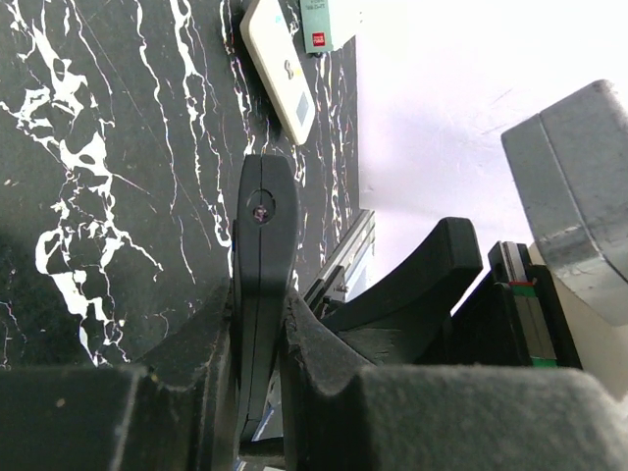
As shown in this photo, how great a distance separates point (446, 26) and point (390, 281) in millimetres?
568

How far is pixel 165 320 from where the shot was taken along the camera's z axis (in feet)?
0.892

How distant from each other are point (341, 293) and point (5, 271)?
50.6 cm

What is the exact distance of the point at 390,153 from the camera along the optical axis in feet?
2.386

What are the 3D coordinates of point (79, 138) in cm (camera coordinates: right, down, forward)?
(-11.4, -4.7, 19.5)

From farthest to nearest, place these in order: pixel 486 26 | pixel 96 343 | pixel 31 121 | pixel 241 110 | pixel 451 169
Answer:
pixel 451 169 > pixel 486 26 > pixel 241 110 > pixel 96 343 > pixel 31 121

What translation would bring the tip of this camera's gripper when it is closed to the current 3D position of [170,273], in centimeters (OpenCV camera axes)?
(-7.6, 0.6, 12.4)

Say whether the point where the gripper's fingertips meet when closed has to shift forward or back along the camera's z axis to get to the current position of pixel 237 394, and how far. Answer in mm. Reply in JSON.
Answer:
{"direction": "back", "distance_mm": 33}

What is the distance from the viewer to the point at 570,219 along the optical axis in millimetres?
87

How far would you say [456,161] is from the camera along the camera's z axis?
2.278 feet

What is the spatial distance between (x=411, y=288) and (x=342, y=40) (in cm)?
37.1

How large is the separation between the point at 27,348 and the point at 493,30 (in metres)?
0.654

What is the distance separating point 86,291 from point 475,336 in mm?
182

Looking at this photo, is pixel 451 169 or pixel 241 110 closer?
pixel 241 110

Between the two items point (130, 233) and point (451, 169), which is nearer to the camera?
point (130, 233)

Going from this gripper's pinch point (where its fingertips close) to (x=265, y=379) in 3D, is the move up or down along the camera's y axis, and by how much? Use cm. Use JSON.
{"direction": "down", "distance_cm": 1.9}

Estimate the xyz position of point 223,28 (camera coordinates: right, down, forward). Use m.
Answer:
(-0.066, -0.149, 0.300)

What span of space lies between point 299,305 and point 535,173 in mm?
65

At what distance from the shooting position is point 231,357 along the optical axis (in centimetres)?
9.6

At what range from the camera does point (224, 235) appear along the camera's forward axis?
0.330 meters

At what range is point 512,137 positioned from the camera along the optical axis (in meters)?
0.105

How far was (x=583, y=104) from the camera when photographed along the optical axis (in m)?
0.097

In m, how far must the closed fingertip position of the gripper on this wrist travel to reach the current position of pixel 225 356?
0.064

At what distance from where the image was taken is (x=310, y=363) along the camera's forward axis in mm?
79

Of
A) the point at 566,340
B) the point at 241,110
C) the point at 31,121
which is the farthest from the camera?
the point at 241,110

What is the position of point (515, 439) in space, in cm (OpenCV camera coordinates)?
(1.5, 1.5, 3.3)

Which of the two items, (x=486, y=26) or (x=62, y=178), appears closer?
(x=62, y=178)
